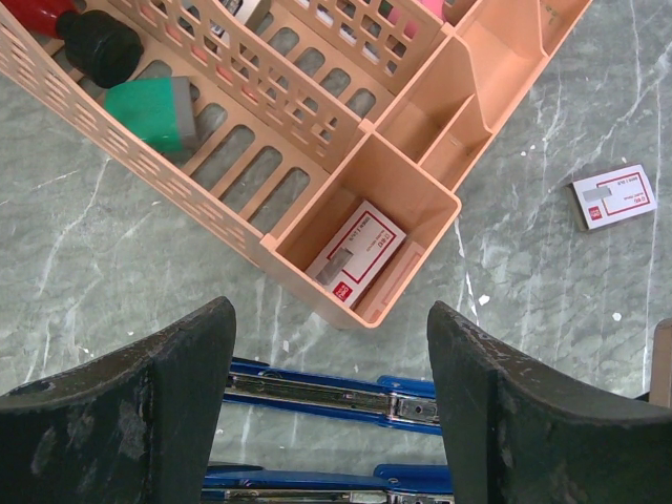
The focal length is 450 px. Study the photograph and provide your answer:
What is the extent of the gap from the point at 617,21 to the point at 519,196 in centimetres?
20.1

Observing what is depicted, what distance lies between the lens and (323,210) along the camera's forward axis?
0.308 metres

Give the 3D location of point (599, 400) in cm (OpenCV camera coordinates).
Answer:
(4.1, 2.3, 6.8)

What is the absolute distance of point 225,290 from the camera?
29.6 centimetres

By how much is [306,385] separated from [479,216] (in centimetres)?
17.5

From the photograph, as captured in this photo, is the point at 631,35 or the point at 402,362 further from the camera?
the point at 631,35

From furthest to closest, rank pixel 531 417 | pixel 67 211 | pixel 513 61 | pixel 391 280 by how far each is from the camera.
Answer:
pixel 513 61 > pixel 67 211 > pixel 391 280 > pixel 531 417

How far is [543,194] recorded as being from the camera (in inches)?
13.71

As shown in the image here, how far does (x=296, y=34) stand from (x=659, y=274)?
0.340m

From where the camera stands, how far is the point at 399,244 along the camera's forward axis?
304mm

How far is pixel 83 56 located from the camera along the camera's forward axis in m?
0.269

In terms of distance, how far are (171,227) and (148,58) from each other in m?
0.117

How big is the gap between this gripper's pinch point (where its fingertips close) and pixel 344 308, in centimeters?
6.9

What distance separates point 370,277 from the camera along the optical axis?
0.296 m

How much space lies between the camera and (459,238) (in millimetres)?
329

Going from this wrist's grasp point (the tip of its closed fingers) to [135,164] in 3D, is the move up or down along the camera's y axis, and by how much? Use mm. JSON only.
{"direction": "up", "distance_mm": 70}

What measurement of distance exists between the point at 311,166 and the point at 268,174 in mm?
30

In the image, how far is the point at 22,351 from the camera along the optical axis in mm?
270

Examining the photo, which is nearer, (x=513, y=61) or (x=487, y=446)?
(x=487, y=446)

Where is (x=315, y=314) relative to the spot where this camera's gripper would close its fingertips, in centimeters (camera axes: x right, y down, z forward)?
(-1.2, 2.3, 15.3)

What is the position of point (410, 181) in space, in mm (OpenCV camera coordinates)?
(41, -39, 251)

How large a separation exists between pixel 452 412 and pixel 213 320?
6.8cm

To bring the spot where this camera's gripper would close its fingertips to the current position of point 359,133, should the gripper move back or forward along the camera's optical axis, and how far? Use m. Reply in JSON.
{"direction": "forward", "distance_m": 0.090}

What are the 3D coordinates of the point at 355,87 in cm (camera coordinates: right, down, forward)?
(1.4, -12.0, 33.2)

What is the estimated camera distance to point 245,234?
23.4 centimetres

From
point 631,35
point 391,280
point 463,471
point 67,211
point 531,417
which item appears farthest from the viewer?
point 631,35
